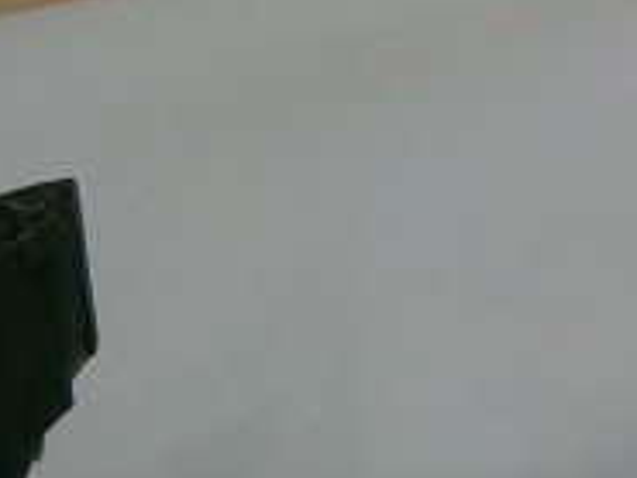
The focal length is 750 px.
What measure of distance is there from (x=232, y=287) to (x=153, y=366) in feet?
0.116

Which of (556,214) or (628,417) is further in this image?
(556,214)

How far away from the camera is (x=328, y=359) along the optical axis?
0.214 meters

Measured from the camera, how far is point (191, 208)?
0.267 metres

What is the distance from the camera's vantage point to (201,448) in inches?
7.68

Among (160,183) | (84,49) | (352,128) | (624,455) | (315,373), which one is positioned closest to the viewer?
(624,455)

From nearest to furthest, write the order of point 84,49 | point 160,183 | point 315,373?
point 315,373, point 160,183, point 84,49

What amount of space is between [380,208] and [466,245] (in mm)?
34

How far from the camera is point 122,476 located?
191 mm

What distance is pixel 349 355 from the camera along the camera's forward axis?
21.5 centimetres

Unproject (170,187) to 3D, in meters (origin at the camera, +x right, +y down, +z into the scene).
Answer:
(-0.053, -0.019, 0.276)

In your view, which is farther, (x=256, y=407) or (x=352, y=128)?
(x=352, y=128)

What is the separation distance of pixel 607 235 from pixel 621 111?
83mm

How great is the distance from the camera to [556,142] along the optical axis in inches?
11.36

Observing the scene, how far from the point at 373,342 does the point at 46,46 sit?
239 mm

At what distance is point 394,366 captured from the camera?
0.693 ft

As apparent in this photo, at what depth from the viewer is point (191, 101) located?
0.321 meters

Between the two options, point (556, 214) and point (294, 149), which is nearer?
point (556, 214)

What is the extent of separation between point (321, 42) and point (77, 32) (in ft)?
0.399

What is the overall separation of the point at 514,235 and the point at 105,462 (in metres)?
0.142

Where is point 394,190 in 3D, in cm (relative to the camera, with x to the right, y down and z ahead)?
(2.8, -1.8, 27.0)

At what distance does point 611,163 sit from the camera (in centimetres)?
27.8

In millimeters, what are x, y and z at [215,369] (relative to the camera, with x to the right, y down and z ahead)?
(-28, 36, 214)
